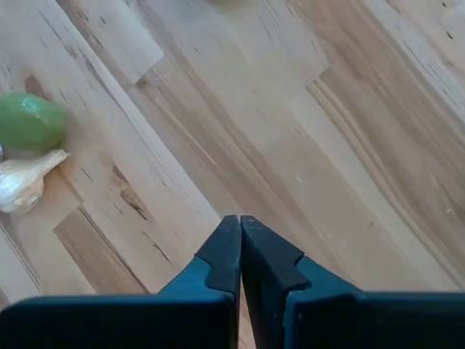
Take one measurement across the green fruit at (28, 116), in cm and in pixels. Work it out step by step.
True size ≈ 5.0 cm
Edge pixels: (15, 153), (36, 95)
Apparent size = √((36 − 15)² + (153 − 95)²) = 62 px
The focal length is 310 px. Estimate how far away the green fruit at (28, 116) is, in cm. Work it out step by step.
Depth = focal length × true size / apparent size = 310 × 5.0 / 62 = 25.0 cm
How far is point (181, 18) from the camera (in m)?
0.232
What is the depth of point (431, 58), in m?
0.194
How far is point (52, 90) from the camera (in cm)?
26.5
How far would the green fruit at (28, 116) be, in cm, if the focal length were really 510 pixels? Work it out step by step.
Depth = focal length × true size / apparent size = 510 × 5.0 / 62 = 41.1 cm
